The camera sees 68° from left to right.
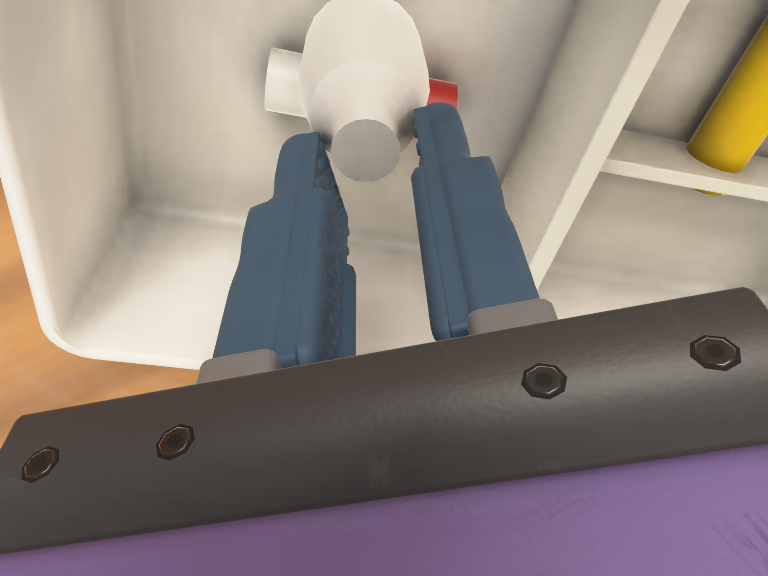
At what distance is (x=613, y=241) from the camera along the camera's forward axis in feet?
0.916

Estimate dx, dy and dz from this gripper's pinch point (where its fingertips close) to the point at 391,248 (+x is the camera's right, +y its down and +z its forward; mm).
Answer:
(5, 13, 121)

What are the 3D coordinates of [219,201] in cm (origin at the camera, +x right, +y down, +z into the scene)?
(-7.4, -3.9, 25.6)

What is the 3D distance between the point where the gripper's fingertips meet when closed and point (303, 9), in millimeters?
90

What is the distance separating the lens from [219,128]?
0.232 meters

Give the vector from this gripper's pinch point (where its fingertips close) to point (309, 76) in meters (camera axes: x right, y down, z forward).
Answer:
(-0.017, -0.021, -0.007)

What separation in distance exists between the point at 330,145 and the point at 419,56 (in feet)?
0.112

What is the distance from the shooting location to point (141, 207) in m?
0.251

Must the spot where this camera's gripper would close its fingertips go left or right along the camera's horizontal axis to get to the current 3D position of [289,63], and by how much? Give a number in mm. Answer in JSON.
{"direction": "left", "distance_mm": 32}

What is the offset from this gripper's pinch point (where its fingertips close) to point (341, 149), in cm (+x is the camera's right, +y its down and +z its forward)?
(-0.8, 0.1, -2.1)

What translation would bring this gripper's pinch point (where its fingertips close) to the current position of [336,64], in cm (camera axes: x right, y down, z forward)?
(-1.0, -2.1, -1.5)

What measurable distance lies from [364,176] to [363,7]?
5.1 centimetres

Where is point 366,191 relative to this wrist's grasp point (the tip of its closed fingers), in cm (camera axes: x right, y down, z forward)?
(-0.6, -1.1, 10.5)

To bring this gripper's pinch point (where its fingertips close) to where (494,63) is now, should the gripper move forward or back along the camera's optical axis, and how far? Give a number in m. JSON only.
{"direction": "forward", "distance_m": 0.068}

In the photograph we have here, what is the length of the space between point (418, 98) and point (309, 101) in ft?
0.089

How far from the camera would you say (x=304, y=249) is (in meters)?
0.107

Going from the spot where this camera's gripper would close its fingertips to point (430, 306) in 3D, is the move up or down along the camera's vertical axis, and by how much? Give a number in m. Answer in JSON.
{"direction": "down", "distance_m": 0.035}

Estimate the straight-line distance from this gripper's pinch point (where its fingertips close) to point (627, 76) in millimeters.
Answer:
80

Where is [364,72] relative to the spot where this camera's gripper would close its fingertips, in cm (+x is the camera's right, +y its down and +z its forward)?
(-0.3, -1.8, -1.7)

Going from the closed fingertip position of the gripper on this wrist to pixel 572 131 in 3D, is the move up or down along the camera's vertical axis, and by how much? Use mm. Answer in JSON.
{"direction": "up", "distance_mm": 21}
